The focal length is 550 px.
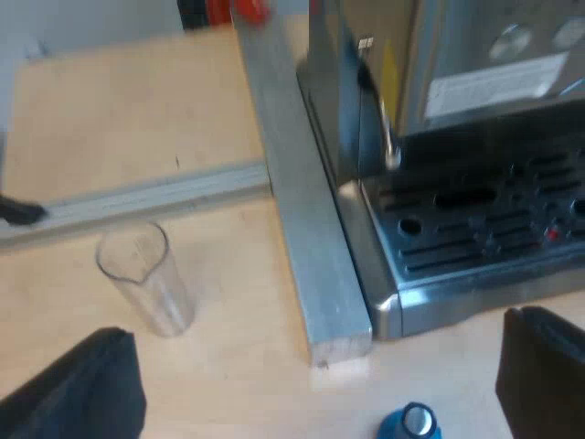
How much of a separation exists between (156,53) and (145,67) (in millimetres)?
27

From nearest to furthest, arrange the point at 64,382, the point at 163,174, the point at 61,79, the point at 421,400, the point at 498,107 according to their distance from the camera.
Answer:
the point at 64,382 → the point at 498,107 → the point at 421,400 → the point at 163,174 → the point at 61,79

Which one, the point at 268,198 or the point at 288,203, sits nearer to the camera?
the point at 288,203

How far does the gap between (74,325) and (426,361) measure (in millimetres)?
310

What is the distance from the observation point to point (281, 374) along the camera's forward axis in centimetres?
46.4

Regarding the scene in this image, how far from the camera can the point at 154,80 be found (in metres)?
0.69

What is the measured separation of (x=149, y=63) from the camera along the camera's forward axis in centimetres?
70.4

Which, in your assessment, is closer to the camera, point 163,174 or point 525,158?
point 525,158

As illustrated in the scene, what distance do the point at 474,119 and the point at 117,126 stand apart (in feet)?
1.53

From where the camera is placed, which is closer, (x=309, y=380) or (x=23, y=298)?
(x=309, y=380)

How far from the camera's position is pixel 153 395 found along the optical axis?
46.1cm

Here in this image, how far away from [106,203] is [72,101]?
18.8 cm

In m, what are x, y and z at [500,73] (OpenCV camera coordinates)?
(0.100, -0.080, 0.279)

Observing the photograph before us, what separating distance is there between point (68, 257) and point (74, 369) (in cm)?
48.0

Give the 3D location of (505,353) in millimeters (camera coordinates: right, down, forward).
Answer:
(43, 25, 117)

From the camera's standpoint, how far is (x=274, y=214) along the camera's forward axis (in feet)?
1.83

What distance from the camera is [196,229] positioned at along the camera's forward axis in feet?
1.81

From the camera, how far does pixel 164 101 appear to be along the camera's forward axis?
26.23 inches

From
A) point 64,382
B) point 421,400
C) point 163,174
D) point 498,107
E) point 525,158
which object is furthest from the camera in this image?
point 163,174

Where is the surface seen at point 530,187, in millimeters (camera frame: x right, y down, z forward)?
(205, -41, 497)

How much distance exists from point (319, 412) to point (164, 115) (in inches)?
15.40

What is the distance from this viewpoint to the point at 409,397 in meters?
0.45

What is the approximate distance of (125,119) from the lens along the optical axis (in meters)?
0.65
